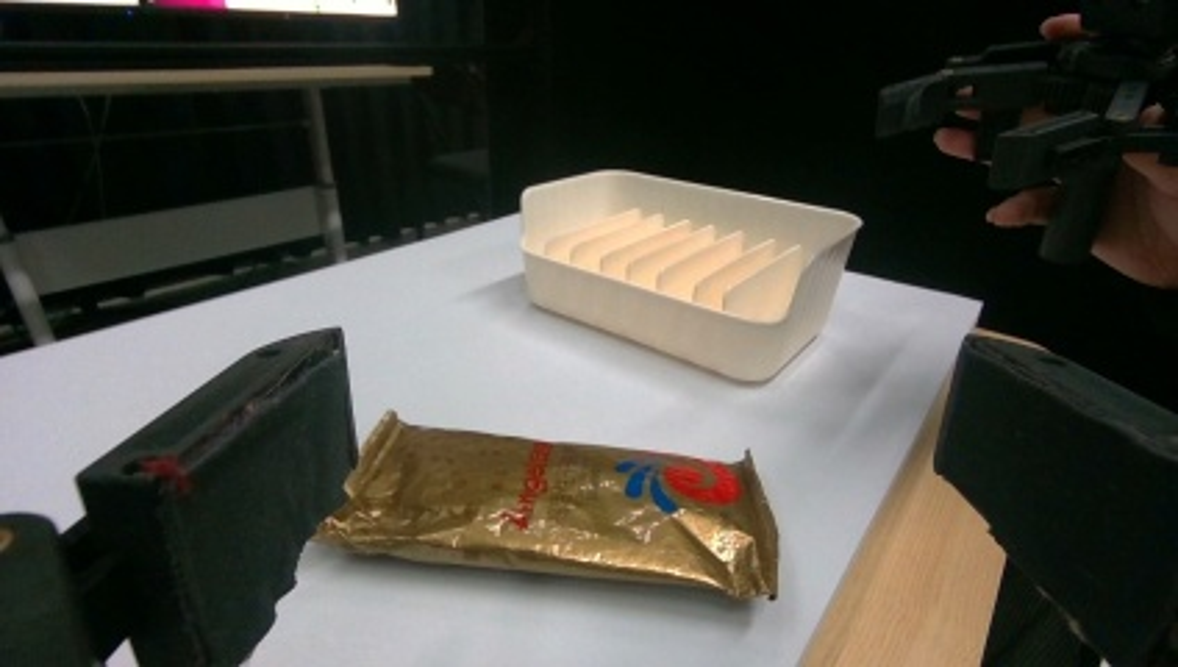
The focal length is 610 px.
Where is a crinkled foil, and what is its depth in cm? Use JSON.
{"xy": [468, 498], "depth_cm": 25.9}
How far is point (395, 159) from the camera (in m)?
2.561
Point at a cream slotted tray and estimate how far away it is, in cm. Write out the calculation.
Position in the image: (698, 268)
Endpoints: (522, 244), (828, 302)
Size in pixels = √((828 − 522)² + (302 − 244)²) = 311 px
Physical size ≈ 23.8 cm
Depth = focal length × physical size / size in pixels = 610 × 23.8 / 311 = 46.7 cm
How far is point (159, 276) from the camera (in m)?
1.950
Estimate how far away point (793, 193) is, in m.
1.155
